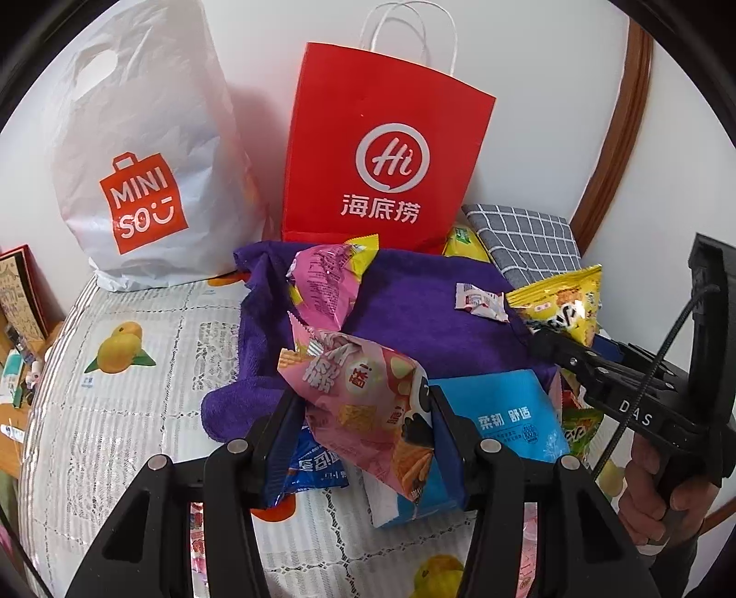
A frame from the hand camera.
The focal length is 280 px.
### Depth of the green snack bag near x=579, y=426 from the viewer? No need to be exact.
19 centimeters

